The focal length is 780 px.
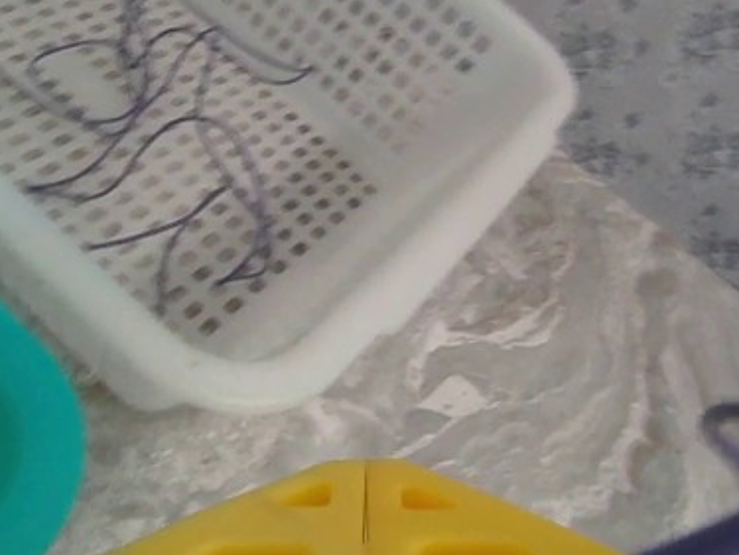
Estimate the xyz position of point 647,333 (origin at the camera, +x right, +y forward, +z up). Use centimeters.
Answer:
(15.9, 44.8, -3.1)

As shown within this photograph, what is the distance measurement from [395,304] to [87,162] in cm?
17.2

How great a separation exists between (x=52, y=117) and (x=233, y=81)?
0.328 feet

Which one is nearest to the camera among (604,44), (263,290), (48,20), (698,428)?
(263,290)

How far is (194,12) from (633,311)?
0.302m

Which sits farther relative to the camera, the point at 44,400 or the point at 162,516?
the point at 162,516

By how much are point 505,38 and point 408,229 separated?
14.4 centimetres

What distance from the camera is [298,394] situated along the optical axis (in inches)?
7.87

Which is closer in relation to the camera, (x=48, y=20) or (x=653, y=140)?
(x=48, y=20)

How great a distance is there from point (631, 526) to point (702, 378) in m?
0.123

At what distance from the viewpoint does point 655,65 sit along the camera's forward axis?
1.728ft

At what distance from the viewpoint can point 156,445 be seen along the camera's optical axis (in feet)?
0.933

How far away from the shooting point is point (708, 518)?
0.389 metres

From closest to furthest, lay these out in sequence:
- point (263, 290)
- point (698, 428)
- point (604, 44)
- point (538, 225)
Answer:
1. point (263, 290)
2. point (698, 428)
3. point (538, 225)
4. point (604, 44)

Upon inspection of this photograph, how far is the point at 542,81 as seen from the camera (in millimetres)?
348

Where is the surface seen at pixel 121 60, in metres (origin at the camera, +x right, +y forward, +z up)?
(-0.122, 0.368, 0.107)

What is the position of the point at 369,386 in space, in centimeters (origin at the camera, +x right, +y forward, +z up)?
(0.0, 34.1, -4.7)

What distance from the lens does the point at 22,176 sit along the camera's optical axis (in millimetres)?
310

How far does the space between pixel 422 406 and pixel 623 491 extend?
0.358ft

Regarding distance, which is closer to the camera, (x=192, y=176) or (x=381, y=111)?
(x=192, y=176)

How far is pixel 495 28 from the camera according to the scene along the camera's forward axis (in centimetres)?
36.1

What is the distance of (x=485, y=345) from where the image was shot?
387mm

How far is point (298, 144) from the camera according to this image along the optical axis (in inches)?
15.48
